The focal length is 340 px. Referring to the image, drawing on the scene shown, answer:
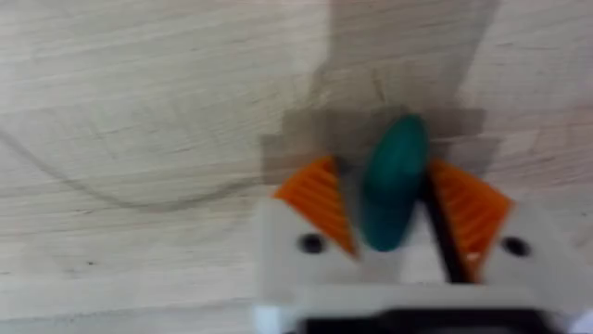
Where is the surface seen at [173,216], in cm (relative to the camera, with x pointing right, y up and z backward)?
(-7.7, -3.0, -21.6)

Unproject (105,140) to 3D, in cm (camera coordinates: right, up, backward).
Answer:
(-10.5, 1.7, -18.8)

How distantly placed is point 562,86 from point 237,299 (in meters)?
0.245

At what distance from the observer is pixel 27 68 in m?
0.168

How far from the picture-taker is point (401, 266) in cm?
24.1

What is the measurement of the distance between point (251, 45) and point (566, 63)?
155 millimetres

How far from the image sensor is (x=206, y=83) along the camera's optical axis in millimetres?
172

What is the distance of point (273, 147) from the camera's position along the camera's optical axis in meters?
0.190

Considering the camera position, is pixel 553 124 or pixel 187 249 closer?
pixel 553 124

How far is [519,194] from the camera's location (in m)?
0.207

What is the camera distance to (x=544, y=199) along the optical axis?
0.210 meters

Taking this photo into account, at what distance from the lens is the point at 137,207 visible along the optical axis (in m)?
0.212

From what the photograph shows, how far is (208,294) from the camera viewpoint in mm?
256

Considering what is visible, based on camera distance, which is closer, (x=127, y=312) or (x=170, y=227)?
(x=170, y=227)

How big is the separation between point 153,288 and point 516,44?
0.273 m

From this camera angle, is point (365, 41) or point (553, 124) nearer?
point (365, 41)

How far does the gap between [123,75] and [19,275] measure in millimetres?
183

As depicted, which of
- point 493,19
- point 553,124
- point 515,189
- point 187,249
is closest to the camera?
point 493,19

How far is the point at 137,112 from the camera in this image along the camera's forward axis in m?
0.180

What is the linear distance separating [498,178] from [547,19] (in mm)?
88

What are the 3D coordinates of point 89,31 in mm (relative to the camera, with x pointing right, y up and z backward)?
(-96, 66, -159)

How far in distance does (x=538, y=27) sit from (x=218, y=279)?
241 mm

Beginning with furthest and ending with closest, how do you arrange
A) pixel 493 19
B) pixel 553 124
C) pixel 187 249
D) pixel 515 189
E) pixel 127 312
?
pixel 127 312 → pixel 187 249 → pixel 515 189 → pixel 553 124 → pixel 493 19
